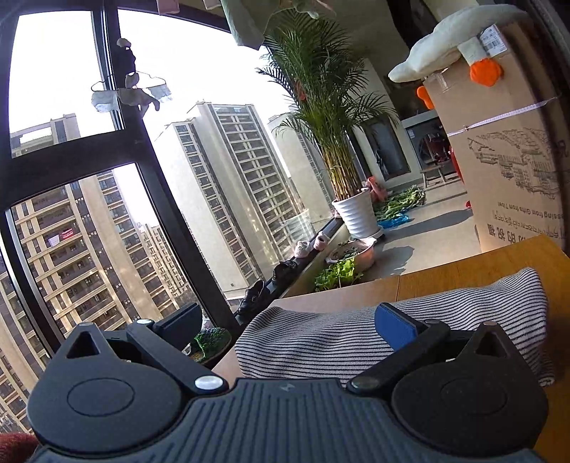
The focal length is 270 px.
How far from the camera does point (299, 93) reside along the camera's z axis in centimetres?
211.8

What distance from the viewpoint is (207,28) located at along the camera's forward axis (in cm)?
165.7

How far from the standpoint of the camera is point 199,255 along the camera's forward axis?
109.9cm

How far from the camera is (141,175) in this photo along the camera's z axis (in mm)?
995

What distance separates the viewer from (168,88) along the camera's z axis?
3.253 ft

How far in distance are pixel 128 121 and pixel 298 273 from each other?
1242 millimetres

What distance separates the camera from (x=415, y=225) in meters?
2.080

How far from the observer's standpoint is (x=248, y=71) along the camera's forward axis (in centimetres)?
215.5

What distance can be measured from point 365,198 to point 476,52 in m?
1.650

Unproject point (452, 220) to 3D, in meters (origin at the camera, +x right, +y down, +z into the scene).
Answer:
(1.278, -0.169, 1.782)

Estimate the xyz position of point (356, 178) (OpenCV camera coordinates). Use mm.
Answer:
(554, -519, 2067)

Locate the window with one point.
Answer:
(107,178)

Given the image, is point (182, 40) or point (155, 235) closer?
point (155, 235)

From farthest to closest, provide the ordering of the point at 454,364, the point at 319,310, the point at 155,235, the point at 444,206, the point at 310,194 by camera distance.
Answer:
the point at 310,194 > the point at 444,206 > the point at 155,235 > the point at 319,310 > the point at 454,364

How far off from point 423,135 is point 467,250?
271.6 cm

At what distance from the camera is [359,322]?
0.236 m

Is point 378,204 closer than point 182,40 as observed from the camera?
No

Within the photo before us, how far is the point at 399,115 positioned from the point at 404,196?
4.716ft
